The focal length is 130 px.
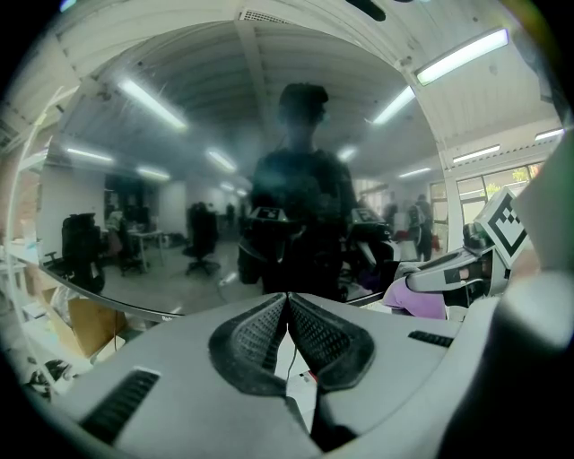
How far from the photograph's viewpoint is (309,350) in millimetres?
68

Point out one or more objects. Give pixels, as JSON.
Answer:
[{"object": "TV screen", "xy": [179, 223]}]
